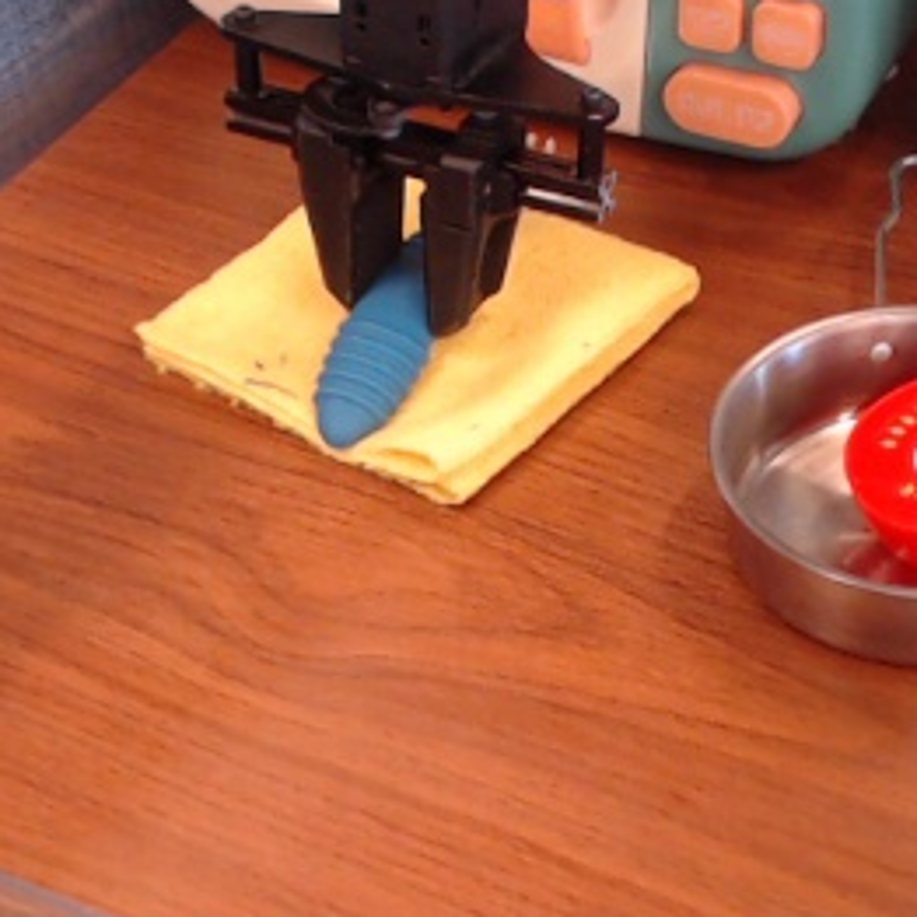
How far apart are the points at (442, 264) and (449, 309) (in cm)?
1.3
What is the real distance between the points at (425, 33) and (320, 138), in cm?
4.2
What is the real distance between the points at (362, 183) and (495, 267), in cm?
4.0
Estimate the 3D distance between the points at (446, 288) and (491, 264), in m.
0.02
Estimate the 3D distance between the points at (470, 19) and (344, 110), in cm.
4.1
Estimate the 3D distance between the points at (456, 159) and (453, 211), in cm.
1.3
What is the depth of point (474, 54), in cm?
50.0
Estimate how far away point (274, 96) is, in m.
0.53
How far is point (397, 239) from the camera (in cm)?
55.1
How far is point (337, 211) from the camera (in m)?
0.52
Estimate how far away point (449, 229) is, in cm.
51.0
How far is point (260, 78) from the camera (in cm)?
52.5
